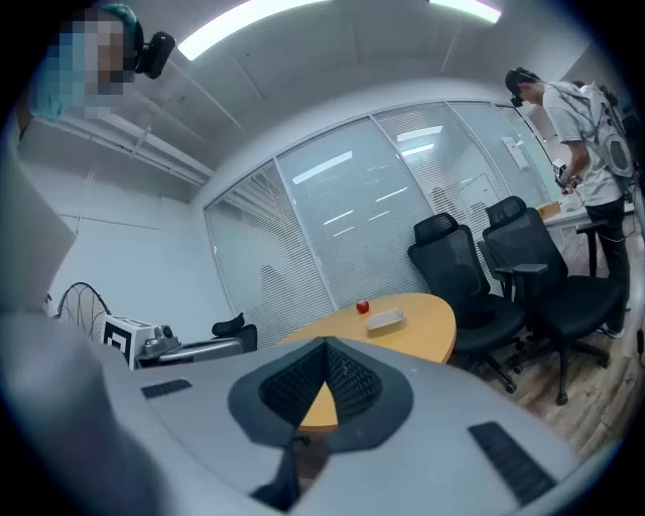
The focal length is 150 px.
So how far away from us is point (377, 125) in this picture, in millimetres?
1243

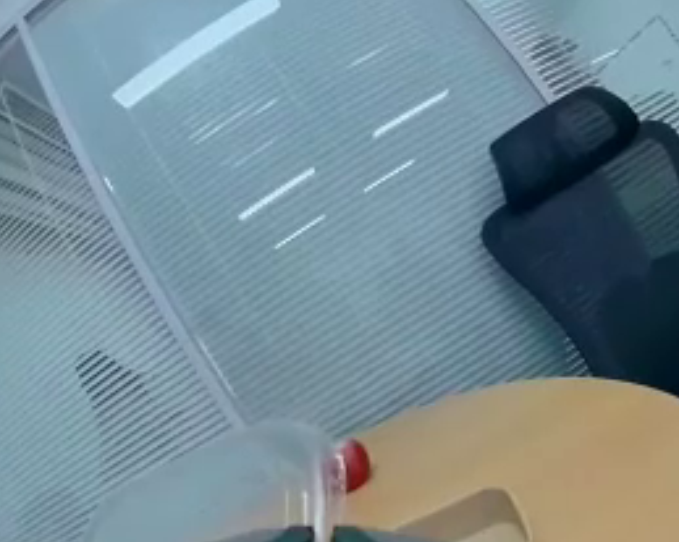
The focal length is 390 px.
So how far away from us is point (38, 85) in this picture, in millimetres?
1036

